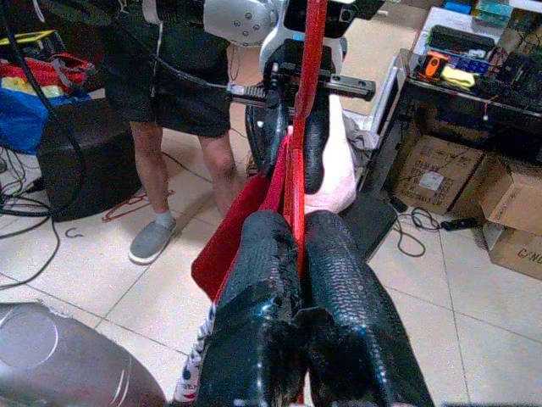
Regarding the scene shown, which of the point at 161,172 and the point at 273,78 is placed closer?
the point at 273,78

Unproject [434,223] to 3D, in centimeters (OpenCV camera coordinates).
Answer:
(74.9, 10.4, 155.6)

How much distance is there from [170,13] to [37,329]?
0.303 meters

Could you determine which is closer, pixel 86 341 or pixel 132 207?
pixel 86 341

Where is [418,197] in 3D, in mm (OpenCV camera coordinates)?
(710, -17, 1636)

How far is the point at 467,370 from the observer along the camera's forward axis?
39.99 inches

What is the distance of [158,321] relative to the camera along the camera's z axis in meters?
0.982

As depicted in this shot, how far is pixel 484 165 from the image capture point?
1497 millimetres

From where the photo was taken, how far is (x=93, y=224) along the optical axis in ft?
3.847

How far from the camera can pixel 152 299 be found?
1.023m

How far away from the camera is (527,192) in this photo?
4.077ft

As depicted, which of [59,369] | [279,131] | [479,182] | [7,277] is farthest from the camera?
[479,182]

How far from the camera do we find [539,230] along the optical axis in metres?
1.276

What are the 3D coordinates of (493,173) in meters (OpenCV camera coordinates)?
(0.933, -0.115, 1.424)

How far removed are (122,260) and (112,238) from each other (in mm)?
102

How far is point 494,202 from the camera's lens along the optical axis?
1.328 metres

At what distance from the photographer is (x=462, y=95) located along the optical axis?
46.53 inches

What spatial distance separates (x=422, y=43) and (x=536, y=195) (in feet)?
2.573

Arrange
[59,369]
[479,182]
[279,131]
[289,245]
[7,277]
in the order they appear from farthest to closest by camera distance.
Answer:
1. [479,182]
2. [7,277]
3. [59,369]
4. [279,131]
5. [289,245]

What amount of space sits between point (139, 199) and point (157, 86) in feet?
1.857

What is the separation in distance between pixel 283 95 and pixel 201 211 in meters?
1.153

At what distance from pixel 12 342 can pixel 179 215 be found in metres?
1.044

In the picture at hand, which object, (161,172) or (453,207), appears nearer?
(161,172)
